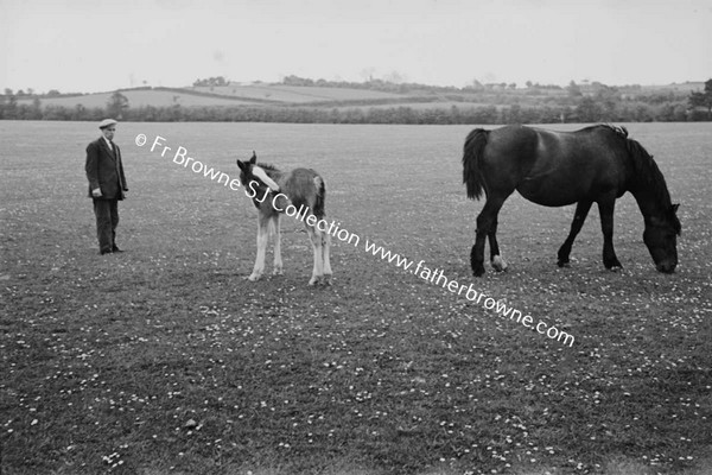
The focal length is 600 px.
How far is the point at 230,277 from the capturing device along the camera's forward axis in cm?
1152

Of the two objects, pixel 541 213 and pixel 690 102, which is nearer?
pixel 541 213

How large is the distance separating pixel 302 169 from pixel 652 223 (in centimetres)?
693

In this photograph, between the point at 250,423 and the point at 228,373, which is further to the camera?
the point at 228,373

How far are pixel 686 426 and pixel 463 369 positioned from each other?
7.94 feet

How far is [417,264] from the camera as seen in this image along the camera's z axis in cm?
1266

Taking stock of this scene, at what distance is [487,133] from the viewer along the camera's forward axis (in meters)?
11.6

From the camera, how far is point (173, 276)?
11570mm

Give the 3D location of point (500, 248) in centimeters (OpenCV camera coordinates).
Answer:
(342, 27, 1424)

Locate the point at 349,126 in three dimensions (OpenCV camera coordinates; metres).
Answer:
(-0.68, -11.58, 62.72)

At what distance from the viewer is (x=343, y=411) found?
6.31 m

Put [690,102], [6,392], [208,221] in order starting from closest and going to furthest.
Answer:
[6,392] < [208,221] < [690,102]

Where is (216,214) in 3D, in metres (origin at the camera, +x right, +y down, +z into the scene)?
(-4.50, -0.75, 19.39)

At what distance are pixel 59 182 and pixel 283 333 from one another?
21.9m

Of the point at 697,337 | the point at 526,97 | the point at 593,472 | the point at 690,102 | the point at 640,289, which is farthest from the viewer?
the point at 526,97

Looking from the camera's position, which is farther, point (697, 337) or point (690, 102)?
point (690, 102)

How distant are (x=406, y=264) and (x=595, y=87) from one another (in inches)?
2575

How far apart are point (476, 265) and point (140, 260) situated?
7.02 m

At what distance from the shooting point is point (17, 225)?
54.6 feet

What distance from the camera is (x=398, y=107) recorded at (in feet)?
232

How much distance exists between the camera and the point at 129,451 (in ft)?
18.2

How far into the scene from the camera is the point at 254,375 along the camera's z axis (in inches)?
282

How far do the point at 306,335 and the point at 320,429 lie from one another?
258cm
